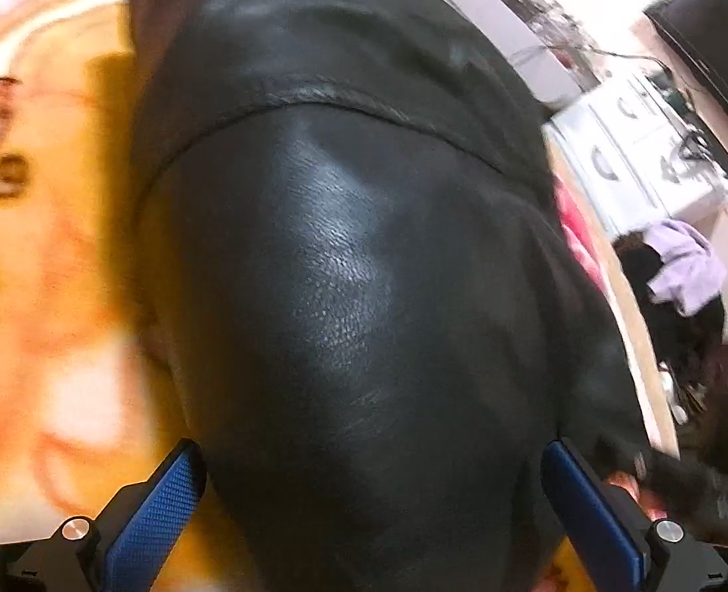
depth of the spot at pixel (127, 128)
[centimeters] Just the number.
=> 16.8
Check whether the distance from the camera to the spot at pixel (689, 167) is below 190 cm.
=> Yep
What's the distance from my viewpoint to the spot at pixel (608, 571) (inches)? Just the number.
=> 2.4
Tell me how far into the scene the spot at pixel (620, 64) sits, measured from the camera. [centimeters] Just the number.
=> 124.3
